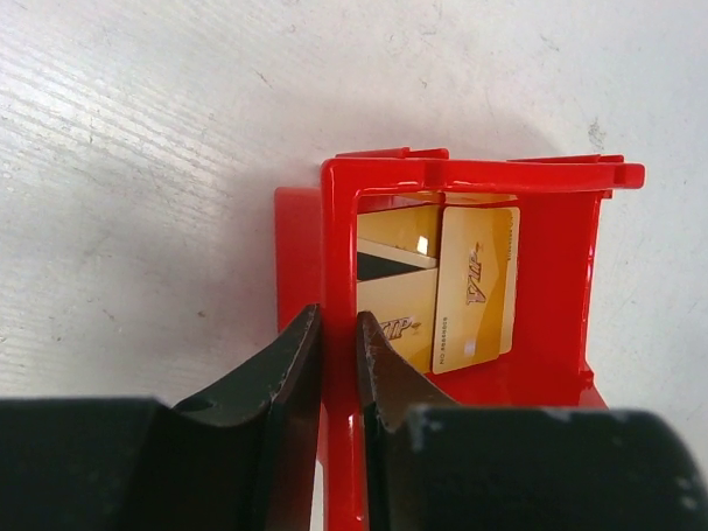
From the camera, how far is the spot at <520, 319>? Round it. The spot at <520, 319> sits about 27 centimeters away.
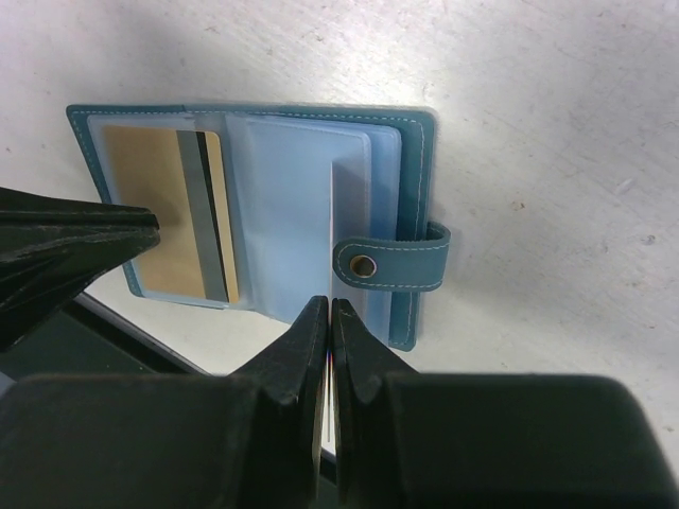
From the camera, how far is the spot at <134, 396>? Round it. The spot at <134, 396> sits about 3 centimeters away.
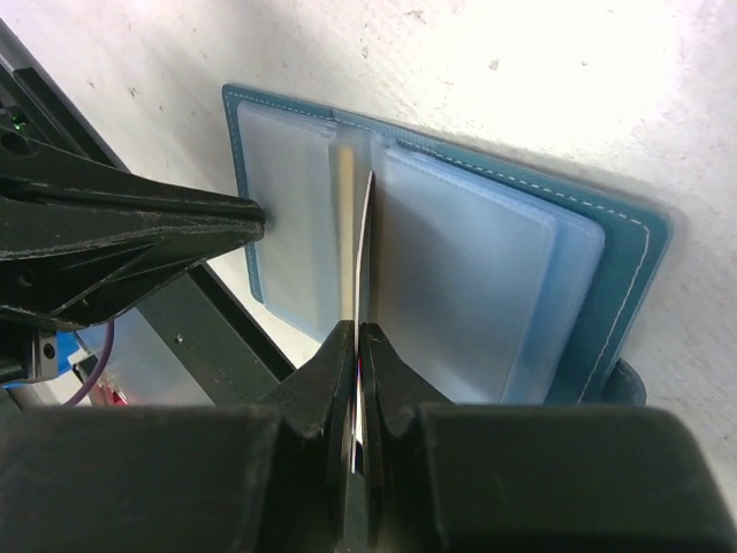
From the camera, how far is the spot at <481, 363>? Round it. The spot at <481, 363> sits about 14 centimeters away.
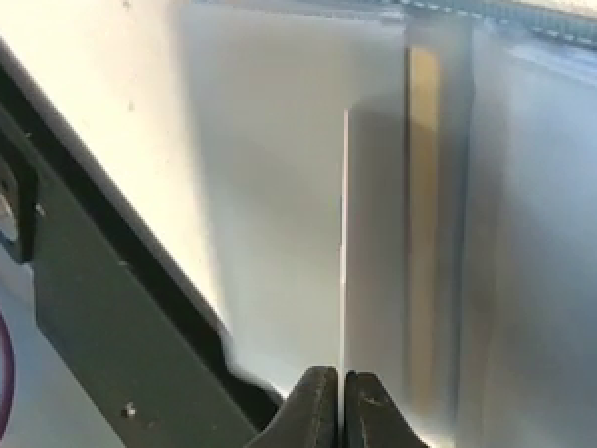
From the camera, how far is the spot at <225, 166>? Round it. The spot at <225, 166> sits about 20 centimeters away.
